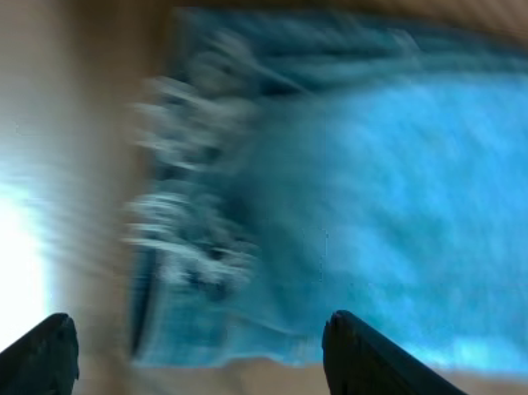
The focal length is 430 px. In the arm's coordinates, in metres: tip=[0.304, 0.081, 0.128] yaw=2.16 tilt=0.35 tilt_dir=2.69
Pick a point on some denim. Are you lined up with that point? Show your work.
Denim: pixel (415, 190)
Going straight down, the gripper lands at: (118, 175)
Error right in the picture: about 0.183 m
Error up in the picture: about -0.019 m
Picture right, in the arm's axes = (cos(yaw), sin(yaw)) = (cos(2.16), sin(2.16)) = (-0.556, 0.831)
Picture up, in the arm's axes = (-sin(yaw), cos(yaw)) = (-0.831, -0.556)
Move = error right * picture right + error up * picture up = 0.183 * (-0.556, 0.831) + (-0.019) * (-0.831, -0.556) = (-0.086, 0.163) m
New position = tip + move = (0.304, 0.081) + (-0.086, 0.163) = (0.218, 0.244) m
Length of the move = sqrt((-0.086)^2 + 0.163^2) = 0.184 m
Lined up (within 0.02 m)? 0.184 >= 0.02, so no
